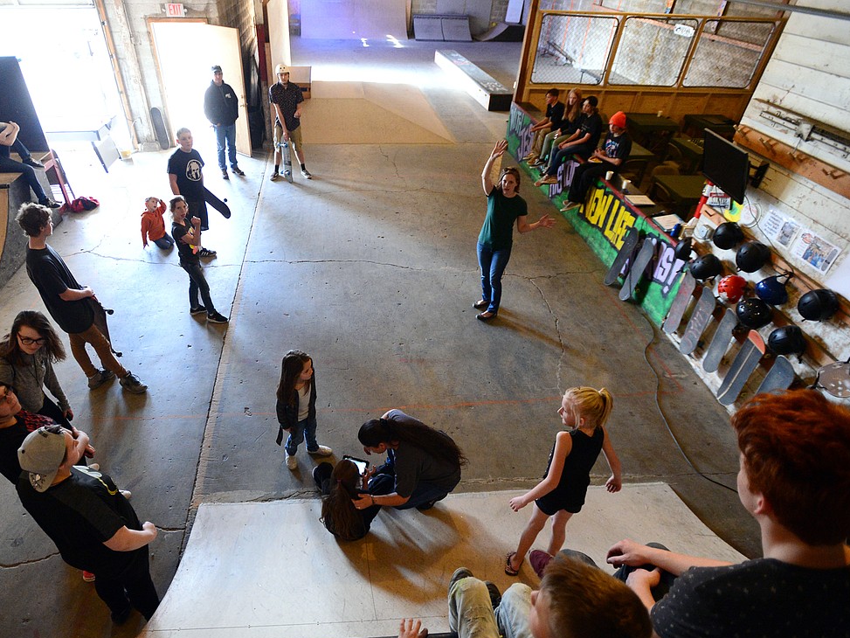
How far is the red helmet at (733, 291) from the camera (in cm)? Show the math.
Edges: (716, 287), (747, 287)
Actual size ≈ 30.2 cm
Size in the image = 747 − 716 = 31 px
Focal length ≈ 470 px
Depth = focal length × actual size / size in the image = 470 × 30.2 / 31 = 457.9 cm
